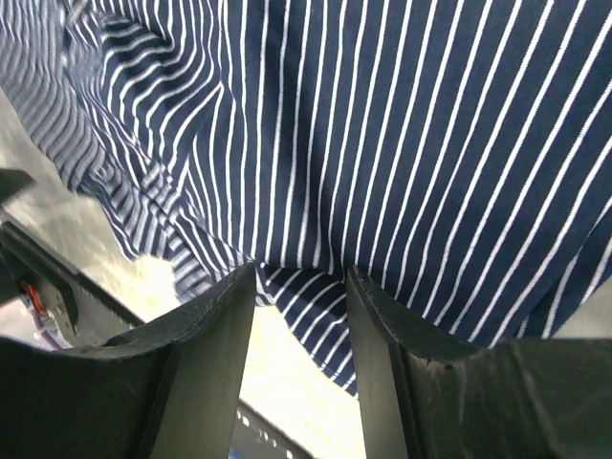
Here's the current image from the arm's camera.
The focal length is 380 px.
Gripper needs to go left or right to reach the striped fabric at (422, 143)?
right

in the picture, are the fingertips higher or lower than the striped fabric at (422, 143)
lower

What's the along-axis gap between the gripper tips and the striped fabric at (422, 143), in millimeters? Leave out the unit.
9

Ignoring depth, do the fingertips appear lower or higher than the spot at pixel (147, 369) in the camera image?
higher

